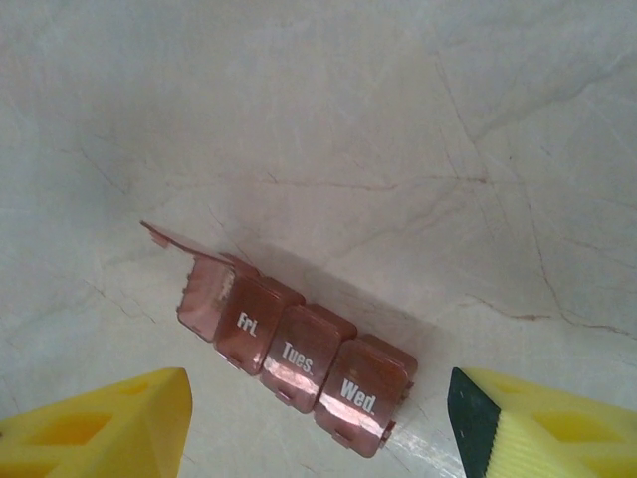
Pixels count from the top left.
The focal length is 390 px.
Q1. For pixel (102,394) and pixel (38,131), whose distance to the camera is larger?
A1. Pixel (38,131).

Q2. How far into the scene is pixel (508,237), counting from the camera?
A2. 14.7cm.

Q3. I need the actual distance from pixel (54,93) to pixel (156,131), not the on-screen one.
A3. 12.1cm.

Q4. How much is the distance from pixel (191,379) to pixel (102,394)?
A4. 15.1cm.

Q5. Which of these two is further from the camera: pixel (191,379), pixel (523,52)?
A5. Pixel (191,379).

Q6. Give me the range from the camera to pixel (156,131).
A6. 23.8cm.

